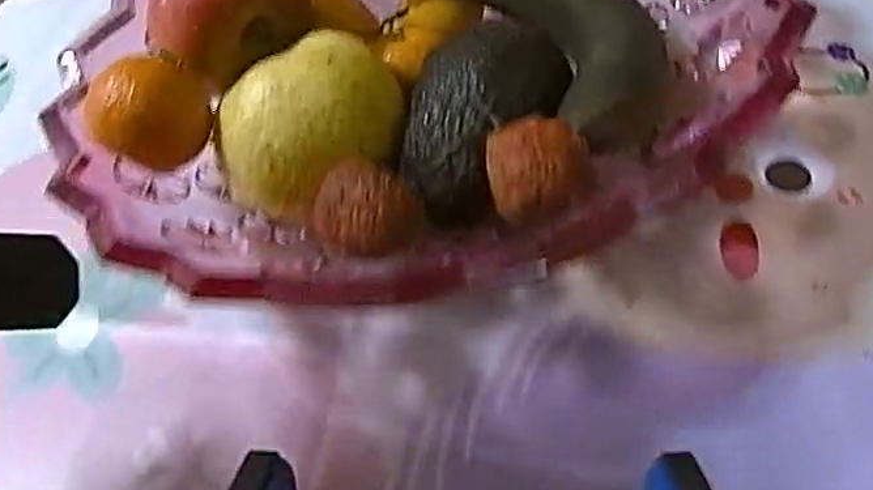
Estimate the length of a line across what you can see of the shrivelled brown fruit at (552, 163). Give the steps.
Real span ≈ 2.9 cm
Edges: (489, 182), (588, 153)
Span in the image = √((588 - 489)² + (182 - 153)²) = 103 px
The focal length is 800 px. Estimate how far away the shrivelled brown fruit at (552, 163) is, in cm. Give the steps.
Distance = focal length × real span / span in the image = 800 × 2.9 / 103 = 22.5 cm
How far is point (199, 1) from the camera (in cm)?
26.0
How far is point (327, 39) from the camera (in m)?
0.254
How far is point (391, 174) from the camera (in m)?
0.230
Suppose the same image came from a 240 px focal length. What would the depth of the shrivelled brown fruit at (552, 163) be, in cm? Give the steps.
Distance = focal length × real span / span in the image = 240 × 2.9 / 103 = 6.8 cm
